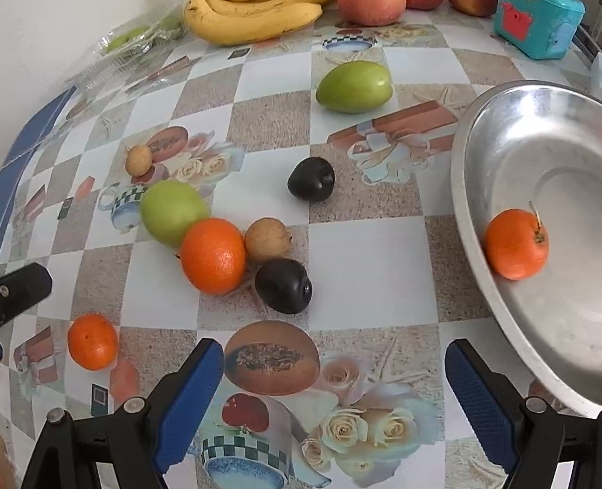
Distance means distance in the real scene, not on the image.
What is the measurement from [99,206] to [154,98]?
0.131 meters

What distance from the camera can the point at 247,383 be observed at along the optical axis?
0.146 metres

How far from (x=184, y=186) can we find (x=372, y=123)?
0.131 meters

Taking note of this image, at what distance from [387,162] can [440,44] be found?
16.8cm

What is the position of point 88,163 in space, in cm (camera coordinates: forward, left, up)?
(26.4, 23.1, 8.9)

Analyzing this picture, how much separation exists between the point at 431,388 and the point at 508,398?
0.225ft

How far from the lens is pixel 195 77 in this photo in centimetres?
27.2

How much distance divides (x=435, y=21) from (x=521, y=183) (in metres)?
0.231

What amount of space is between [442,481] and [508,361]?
70 mm

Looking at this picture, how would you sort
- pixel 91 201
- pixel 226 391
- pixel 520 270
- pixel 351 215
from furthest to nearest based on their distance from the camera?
pixel 91 201 → pixel 351 215 → pixel 226 391 → pixel 520 270

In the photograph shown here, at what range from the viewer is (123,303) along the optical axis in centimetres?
18.4

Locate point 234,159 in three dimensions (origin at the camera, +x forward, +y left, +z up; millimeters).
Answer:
(209, 48, 60)

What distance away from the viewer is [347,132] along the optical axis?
0.650 ft

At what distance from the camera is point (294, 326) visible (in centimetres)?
15.3

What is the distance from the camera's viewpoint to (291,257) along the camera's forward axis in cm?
17.0

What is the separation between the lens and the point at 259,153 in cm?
20.6

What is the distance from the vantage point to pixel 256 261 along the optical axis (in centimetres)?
15.3

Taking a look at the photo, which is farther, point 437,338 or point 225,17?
point 225,17

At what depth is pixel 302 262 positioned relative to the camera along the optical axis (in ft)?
0.548

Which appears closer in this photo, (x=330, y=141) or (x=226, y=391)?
(x=226, y=391)

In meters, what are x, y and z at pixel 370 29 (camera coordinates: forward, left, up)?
(0.255, -0.065, 0.225)

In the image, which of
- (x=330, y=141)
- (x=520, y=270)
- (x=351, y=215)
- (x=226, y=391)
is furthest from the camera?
(x=330, y=141)

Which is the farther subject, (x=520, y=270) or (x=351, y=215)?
(x=351, y=215)
